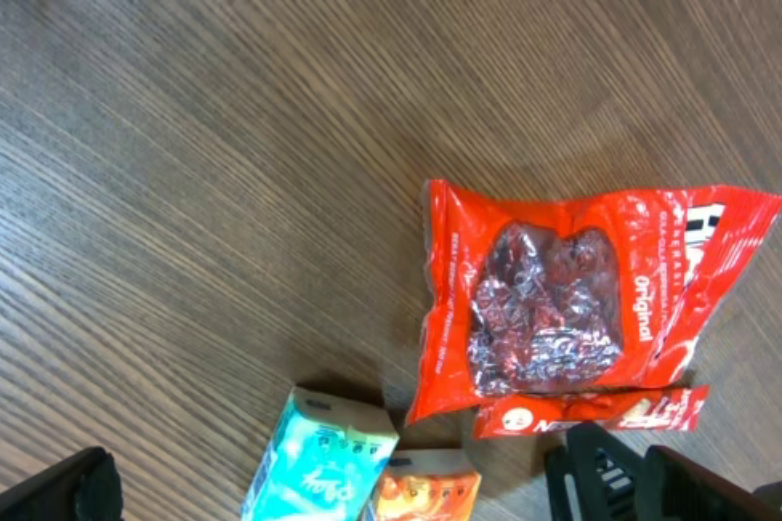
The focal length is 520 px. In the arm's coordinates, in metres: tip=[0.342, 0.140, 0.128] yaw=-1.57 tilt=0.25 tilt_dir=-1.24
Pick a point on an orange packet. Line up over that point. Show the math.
Orange packet: pixel (417, 513)
Spot straight below the gripper: (298, 250)
Offset right in the image ≈ 0.051 m
Offset up in the image ≈ -0.133 m
Image right, in the arm's axes = (cos(yaw), sin(yaw)) = (cos(-1.57), sin(-1.57)) = (0.001, -1.000)
Image up, in the arm's axes = (-sin(yaw), cos(yaw)) = (1.000, 0.001)
Move = offset right × image right + offset up × image up = 0.051 × (0.001, -1.000) + (-0.133) × (1.000, 0.001) = (-0.133, -0.051) m
New position = tip + move = (0.342, 0.140) + (-0.133, -0.051) = (0.209, 0.089) m
Length of the move = √((-0.133)² + (-0.051)²) = 0.142 m
Lined up before moving (within 0.02 m)? 0.142 ≥ 0.02, so no
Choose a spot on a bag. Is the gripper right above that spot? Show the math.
Bag: pixel (580, 286)
Spot straight below the gripper: (298, 250)
Offset right in the image ≈ 0.114 m
Offset up in the image ≈ -0.011 m
Image right, in the arm's axes = (cos(yaw), sin(yaw)) = (cos(-1.57), sin(-1.57)) = (0.001, -1.000)
Image up, in the arm's axes = (-sin(yaw), cos(yaw)) = (1.000, 0.001)
Move = offset right × image right + offset up × image up = 0.114 × (0.001, -1.000) + (-0.011) × (1.000, 0.001) = (-0.011, -0.114) m
New position = tip + move = (0.342, 0.140) + (-0.011, -0.114) = (0.331, 0.026) m
Length of the move = √((-0.011)² + (-0.114)²) = 0.115 m
Lined up (within 0.02 m)? 0.115 ≥ 0.02, so no
